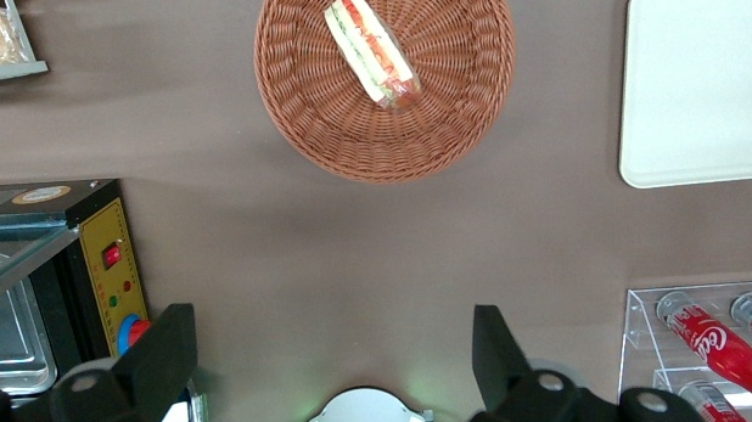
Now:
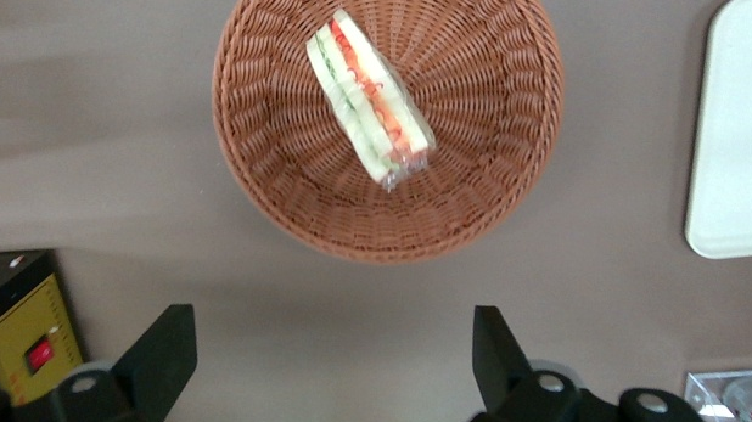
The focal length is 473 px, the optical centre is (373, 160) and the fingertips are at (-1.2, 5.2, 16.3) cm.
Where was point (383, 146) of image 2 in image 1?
[381, 77]
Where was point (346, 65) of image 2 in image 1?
[354, 24]
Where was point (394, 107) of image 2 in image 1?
[389, 51]
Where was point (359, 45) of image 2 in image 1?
[364, 10]
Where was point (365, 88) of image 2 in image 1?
[368, 39]
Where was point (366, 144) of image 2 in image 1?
[369, 77]
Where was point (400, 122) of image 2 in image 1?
[393, 61]
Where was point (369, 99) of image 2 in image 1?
[370, 47]
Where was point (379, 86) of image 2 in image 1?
[378, 38]
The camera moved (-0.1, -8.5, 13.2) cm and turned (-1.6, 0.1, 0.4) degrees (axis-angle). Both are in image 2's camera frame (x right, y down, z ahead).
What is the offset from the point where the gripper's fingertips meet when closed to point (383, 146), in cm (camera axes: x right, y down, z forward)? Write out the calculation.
Match in image 1: (381, 77)
Lens distortion: small
Without the rotation = (381, 77) rotated by (1.6, -0.1, -0.4) degrees = (380, 63)
Parallax in y = 63 - 146 = -83 px
Pixels from centre = 63 - 160 = -97 px
Depth = (focal length * move down - pixels from centre * move ahead) / parallax = (473 * (-8.5) - (-97) * 13.2) / (-83) = (-4020.5 - (-1280.4)) / (-83) = -2740.1 / (-83) = 33.0 cm
Right of the camera = (x - centre x) * depth / focal length = (383 - 373) * 33.0 / 473 = 0.7 cm
Down from the camera = (y - centre y) * depth / focal length = (146 - 160) * 33.0 / 473 = -1.0 cm
Offset = (right, down, depth) - fingertips = (0.7, -1.0, 33.0) - (-1.2, 5.2, 16.3) = (1.9, -6.2, 16.7) cm
Between the fingers? no
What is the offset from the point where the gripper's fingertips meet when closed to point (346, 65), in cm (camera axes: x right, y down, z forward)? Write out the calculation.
Match in image 1: (354, 24)
Lens distortion: small
Without the rotation = (354, 24) rotated by (1.6, -0.1, -0.4) degrees = (352, 10)
Parallax in y = 10 - 65 = -55 px
Pixels from centre = 10 - 160 = -150 px
Depth = (focal length * move down - pixels from centre * move ahead) / parallax = (473 * (-8.5) - (-150) * 13.2) / (-55) = (-4020.5 - (-1980)) / (-55) = -2040.5 / (-55) = 37.1 cm
Right of the camera = (x - centre x) * depth / focal length = (346 - 373) * 37.1 / 473 = -2.1 cm
Down from the camera = (y - centre y) * depth / focal length = (65 - 160) * 37.1 / 473 = -7.5 cm
Offset = (right, down, depth) - fingertips = (-2.1, -7.5, 37.1) - (-1.2, 5.2, 16.3) = (-0.9, -12.7, 20.8) cm
Between the fingers? no
